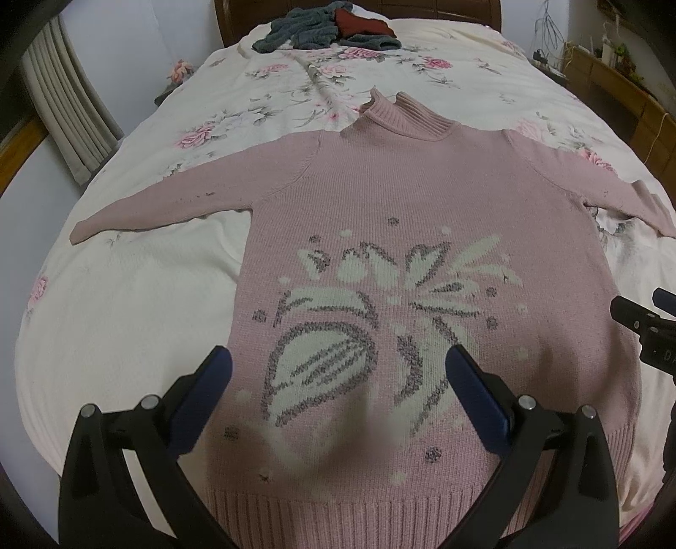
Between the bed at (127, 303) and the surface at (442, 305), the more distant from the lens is the bed at (127, 303).
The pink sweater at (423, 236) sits 24.7 cm from the camera.
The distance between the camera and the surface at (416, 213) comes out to 26.5 cm.
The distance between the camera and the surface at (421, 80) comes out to 48.8 cm.
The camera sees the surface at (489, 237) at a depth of 23.6 cm.
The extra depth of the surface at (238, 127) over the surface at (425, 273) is 21.1 cm.
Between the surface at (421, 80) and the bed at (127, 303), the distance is 74.6 cm.
